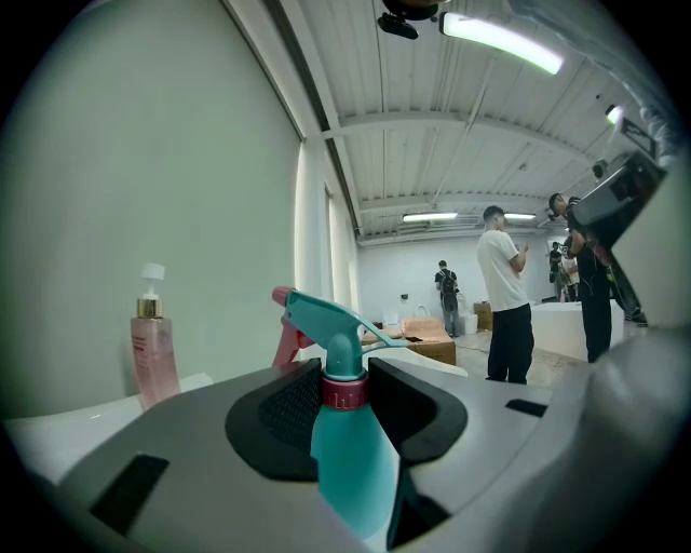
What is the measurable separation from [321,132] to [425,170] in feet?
5.60

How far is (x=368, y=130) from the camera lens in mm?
1370

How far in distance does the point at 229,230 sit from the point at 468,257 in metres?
5.01

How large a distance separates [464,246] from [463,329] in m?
2.24

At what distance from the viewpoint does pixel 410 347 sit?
5.402ft

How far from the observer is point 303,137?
1.28m

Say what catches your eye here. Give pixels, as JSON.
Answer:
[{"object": "bottle", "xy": [349, 459]}]

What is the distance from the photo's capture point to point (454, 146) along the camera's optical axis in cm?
162.9

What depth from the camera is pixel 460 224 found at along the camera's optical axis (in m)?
3.54

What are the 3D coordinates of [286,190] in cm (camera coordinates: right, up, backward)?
(-41.6, 61.9, -103.4)

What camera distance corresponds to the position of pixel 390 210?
3083mm

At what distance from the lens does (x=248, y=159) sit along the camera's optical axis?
0.63 meters

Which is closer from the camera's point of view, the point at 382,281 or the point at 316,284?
the point at 316,284

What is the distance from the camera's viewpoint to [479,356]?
1920mm

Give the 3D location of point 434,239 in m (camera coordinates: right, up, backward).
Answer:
(2.422, 1.057, -4.048)

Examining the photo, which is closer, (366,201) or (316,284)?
(316,284)

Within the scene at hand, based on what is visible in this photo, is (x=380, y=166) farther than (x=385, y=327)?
No

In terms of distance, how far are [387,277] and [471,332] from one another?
2.44 metres
